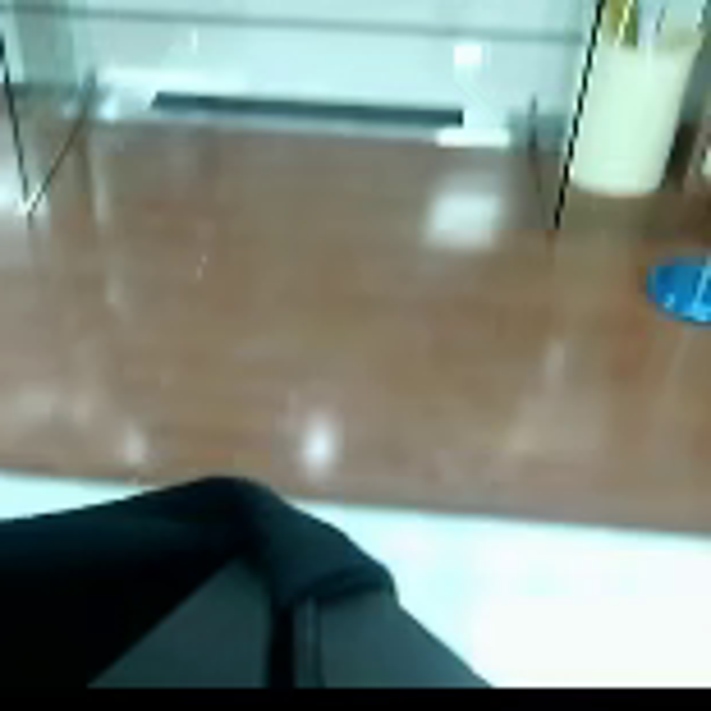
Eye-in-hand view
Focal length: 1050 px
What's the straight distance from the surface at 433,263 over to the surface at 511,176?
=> 23.0 cm
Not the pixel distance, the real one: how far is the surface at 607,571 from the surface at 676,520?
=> 9.3 cm
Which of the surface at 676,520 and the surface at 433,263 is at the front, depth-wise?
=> the surface at 676,520
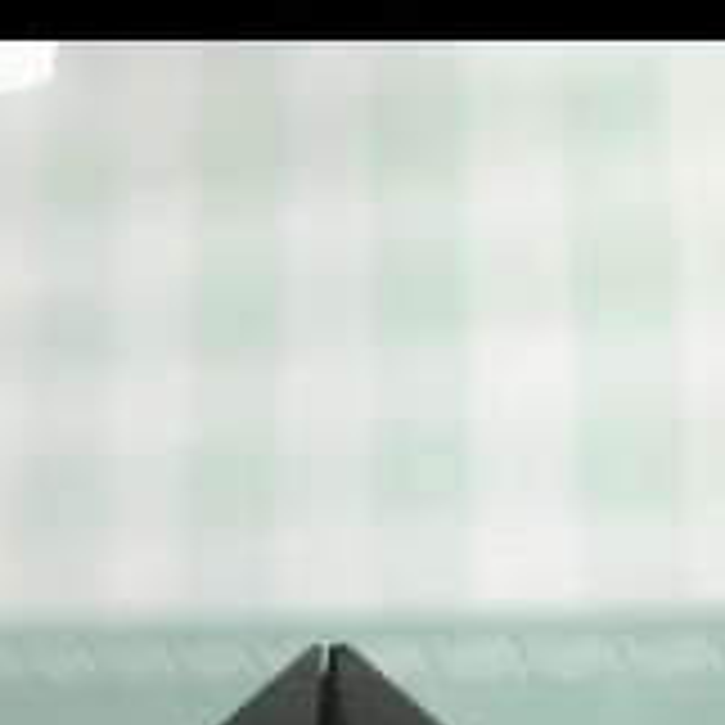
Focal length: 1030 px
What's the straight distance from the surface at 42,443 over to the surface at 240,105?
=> 17.3 cm
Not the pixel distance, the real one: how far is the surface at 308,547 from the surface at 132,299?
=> 13.7 cm
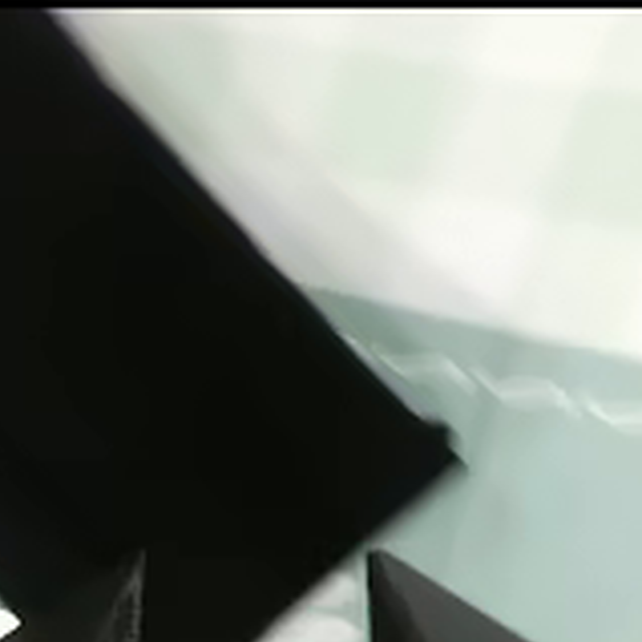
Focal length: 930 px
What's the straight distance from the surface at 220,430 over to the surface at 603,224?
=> 14.8 cm
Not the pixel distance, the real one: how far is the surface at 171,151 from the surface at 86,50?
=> 4.9 cm
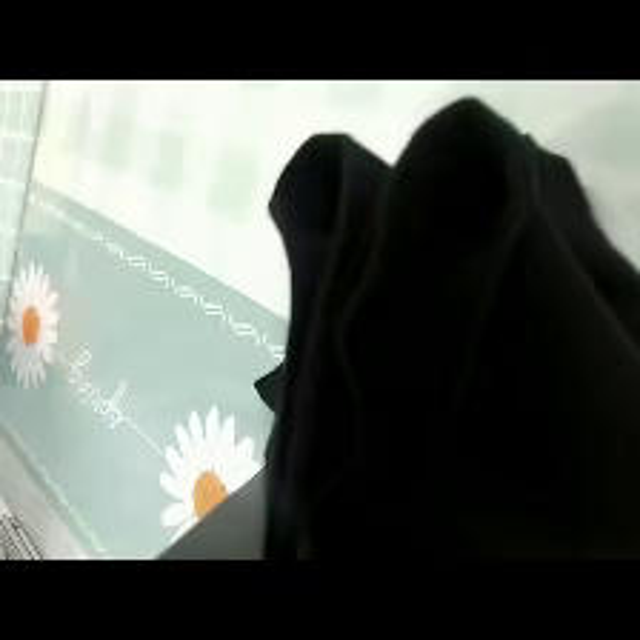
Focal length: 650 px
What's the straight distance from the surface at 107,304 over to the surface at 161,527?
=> 18.1 cm
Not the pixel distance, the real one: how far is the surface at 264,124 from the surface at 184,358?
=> 16.0 cm
